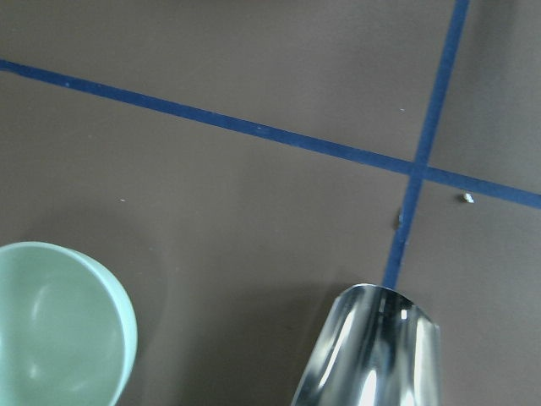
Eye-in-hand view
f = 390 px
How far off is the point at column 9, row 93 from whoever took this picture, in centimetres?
Roughly 32.7 cm.

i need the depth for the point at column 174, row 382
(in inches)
Roughly 11.8 in.

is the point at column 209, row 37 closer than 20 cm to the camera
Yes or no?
No.

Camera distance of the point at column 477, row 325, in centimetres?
Roughly 27.9 cm.

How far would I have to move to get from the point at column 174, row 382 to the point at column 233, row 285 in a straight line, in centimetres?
Roughly 8.7 cm.

